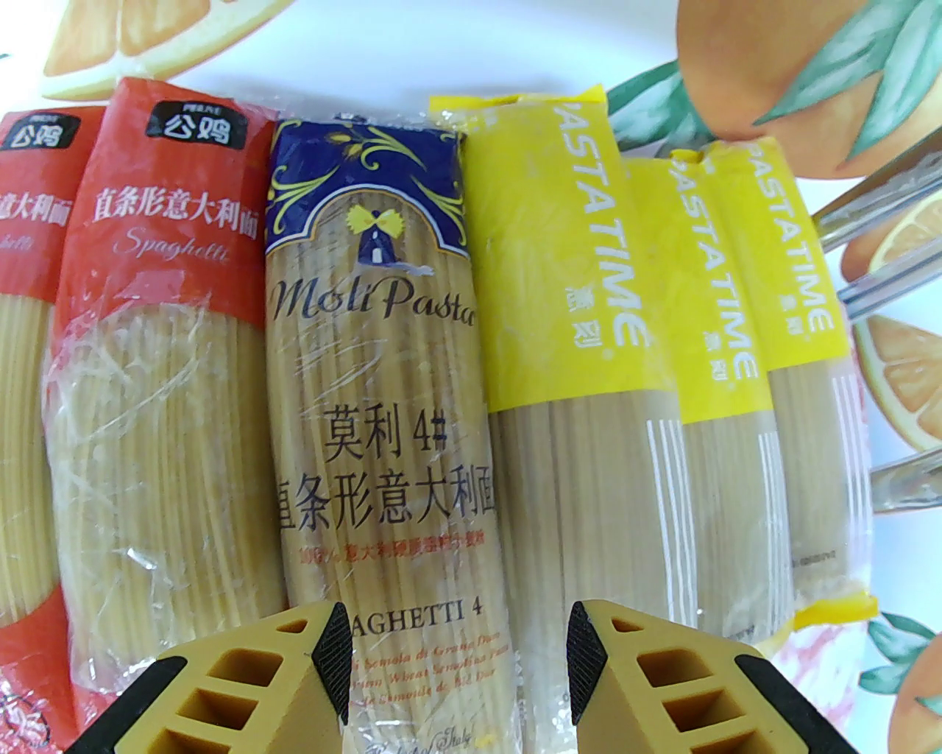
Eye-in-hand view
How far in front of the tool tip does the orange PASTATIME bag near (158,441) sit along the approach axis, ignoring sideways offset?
4cm
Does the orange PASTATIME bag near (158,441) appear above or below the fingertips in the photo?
above
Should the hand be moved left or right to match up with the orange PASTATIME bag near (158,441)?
left
